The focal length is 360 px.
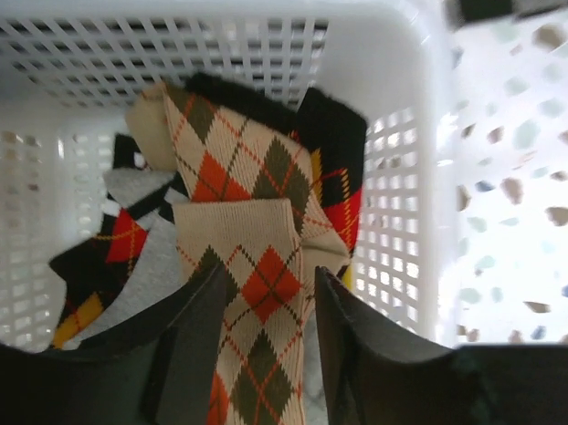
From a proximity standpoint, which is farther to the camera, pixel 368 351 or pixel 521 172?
pixel 521 172

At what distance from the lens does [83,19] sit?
6.08 inches

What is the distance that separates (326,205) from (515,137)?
0.161 metres

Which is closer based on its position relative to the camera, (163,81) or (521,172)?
(163,81)

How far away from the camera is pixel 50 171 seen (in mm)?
239

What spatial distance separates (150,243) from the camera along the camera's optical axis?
0.223 m

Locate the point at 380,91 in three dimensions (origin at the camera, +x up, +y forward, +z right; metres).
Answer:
(0.060, 0.174, 0.047)

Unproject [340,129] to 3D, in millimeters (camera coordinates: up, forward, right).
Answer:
(43, 186, 29)

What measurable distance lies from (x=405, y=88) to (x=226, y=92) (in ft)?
0.312

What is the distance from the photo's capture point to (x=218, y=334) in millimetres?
128

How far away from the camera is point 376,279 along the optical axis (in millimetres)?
201

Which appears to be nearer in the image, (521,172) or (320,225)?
(320,225)

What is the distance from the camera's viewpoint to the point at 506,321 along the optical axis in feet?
0.848

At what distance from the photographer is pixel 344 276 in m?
0.221

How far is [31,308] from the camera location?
22.4 centimetres

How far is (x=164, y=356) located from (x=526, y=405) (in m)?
0.060

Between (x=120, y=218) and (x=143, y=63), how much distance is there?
97 millimetres
